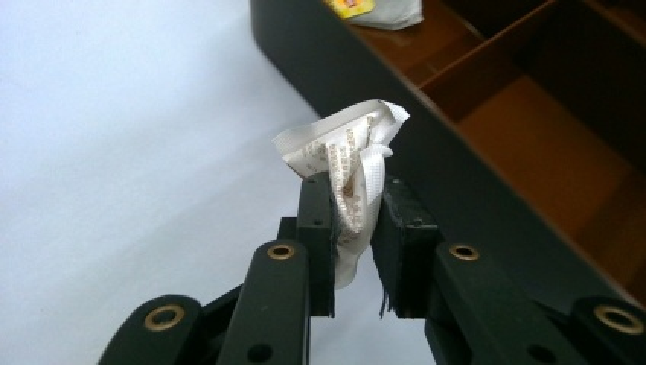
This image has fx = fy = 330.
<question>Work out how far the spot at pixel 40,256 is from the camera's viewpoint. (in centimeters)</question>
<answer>13.3 cm</answer>
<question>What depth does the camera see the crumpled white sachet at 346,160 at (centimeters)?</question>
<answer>9.2 cm</answer>
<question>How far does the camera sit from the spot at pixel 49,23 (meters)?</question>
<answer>0.176 m</answer>
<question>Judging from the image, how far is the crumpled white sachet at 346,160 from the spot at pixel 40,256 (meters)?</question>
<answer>0.133 m</answer>
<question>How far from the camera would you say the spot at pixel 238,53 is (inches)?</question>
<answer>7.3 in</answer>
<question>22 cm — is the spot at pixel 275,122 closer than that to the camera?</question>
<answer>yes</answer>
